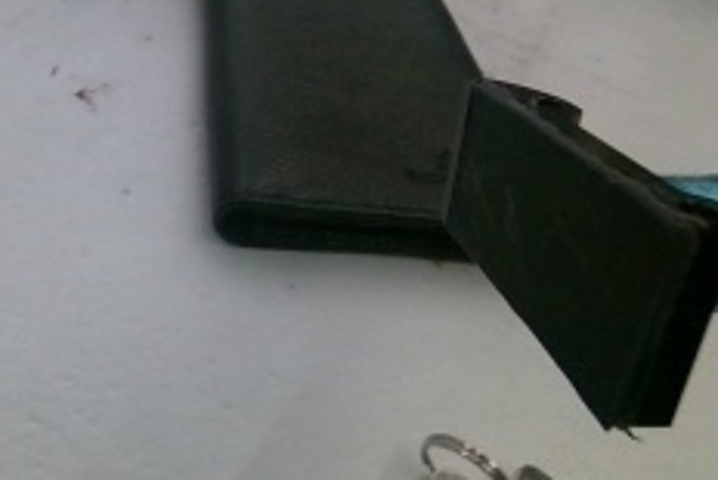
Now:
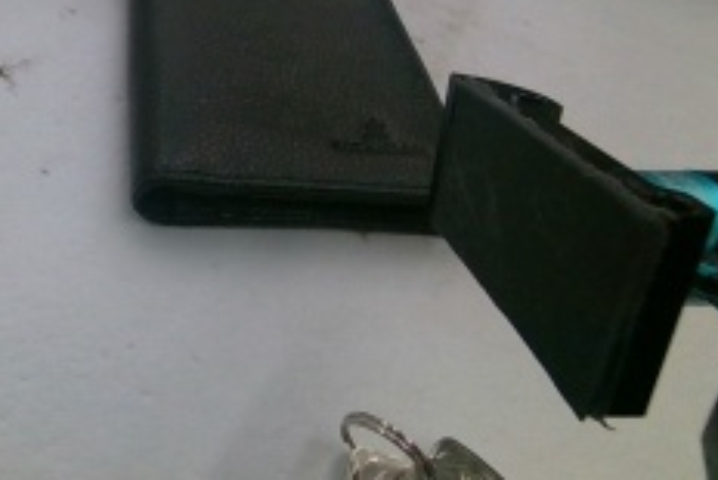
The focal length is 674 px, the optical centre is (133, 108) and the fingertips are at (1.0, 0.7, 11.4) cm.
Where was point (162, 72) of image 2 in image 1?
[240, 99]
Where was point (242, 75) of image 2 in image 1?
[317, 104]
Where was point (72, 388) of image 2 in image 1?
[158, 398]
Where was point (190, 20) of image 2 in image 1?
[265, 49]
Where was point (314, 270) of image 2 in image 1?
[389, 296]
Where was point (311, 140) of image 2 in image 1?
[385, 169]
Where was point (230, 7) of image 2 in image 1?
[303, 38]
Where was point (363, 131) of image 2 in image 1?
[437, 161]
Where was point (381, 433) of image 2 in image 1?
[463, 455]
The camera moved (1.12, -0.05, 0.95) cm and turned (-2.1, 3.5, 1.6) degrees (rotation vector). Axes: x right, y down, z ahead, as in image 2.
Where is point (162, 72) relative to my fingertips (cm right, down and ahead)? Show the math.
Same point in image 1: (240, 99)
Lens distortion: small
Corrected for the turn = (240, 99) rotated by (2.1, -3.5, -1.6) degrees = (198, 72)
Disparity in x = 198 − 162 = 36 px
Pixels from centre = 198 − 133 = 65 px
Depth = (focal length × move right − pixels from centre × move ahead) / disparity = (674 × 1.12 − 65 × 0.95) / 36 = (754.88 − 61.75) / 36 = 693.13 / 36 = 19.3 cm
Right of the camera = (x − centre x) × depth / focal length = (162 − 133) × 19.3 / 674 = 0.8 cm
Down from the camera = (y − centre y) × depth / focal length = (72 − 108) × 19.3 / 674 = -1.0 cm
Offset = (right, down, depth) − fingertips = (0.8, -1.0, 19.3) − (1.0, 0.7, 11.4) = (-0.2, -1.7, 7.9) cm
Between the fingers? no
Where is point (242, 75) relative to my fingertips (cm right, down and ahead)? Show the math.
Same point in image 1: (317, 104)
Lens distortion: small
Corrected for the turn = (317, 104) rotated by (2.1, -3.5, -1.6) degrees = (273, 75)
Disparity in x = 273 − 242 = 31 px
Pixels from centre = 273 − 133 = 140 px
Depth = (focal length × move right − pixels from centre × move ahead) / disparity = (674 × 1.12 − 140 × 0.95) / 31 = (754.88 − 133) / 31 = 621.88 / 31 = 20.1 cm
Right of the camera = (x − centre x) × depth / focal length = (242 − 133) × 20.1 / 674 = 3.3 cm
Down from the camera = (y − centre y) × depth / focal length = (75 − 108) × 20.1 / 674 = -1.0 cm
Offset = (right, down, depth) − fingertips = (3.3, -1.0, 20.1) − (1.0, 0.7, 11.4) = (2.3, -1.7, 8.7) cm
Between the fingers? no
